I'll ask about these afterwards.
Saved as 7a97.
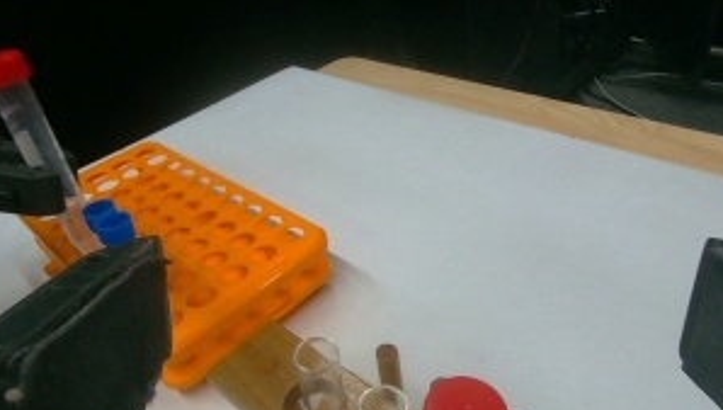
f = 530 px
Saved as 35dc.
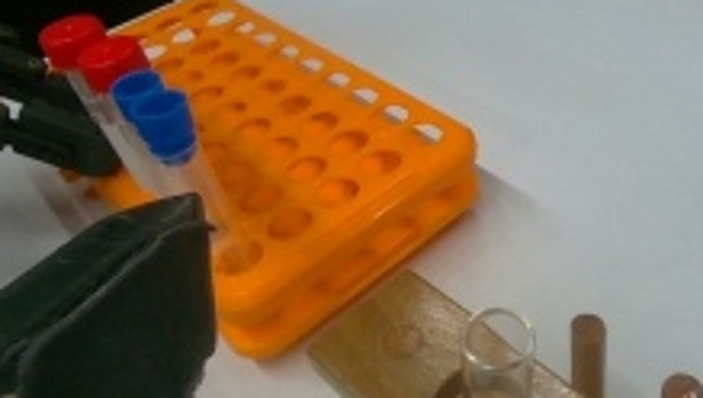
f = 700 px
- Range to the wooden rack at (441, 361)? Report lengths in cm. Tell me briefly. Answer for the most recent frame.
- Around 16.4 centimeters.
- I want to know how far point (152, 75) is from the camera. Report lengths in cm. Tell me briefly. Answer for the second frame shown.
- About 23.9 centimeters.
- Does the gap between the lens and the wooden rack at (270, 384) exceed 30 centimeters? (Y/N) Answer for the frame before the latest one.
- N
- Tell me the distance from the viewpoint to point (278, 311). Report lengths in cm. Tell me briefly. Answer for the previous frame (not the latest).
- The depth is 32.2 centimeters.
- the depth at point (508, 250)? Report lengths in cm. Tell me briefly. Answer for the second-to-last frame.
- Approximately 35.9 centimeters.
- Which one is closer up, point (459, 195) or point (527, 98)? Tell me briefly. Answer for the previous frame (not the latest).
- That would be point (459, 195).
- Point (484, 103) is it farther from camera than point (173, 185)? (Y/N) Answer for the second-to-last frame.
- Y
